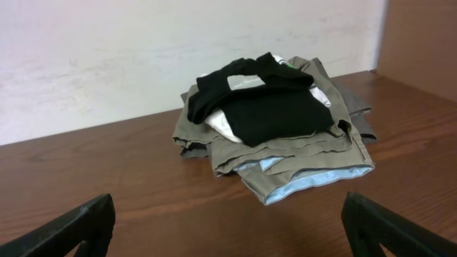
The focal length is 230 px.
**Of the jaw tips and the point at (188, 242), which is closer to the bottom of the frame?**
The point at (188, 242)

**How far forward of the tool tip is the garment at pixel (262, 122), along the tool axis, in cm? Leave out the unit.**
23.6

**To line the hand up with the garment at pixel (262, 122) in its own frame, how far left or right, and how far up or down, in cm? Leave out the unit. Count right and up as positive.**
5.0, -6.1

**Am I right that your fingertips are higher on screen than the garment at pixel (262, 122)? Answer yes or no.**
No

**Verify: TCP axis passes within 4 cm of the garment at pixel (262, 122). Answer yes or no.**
No

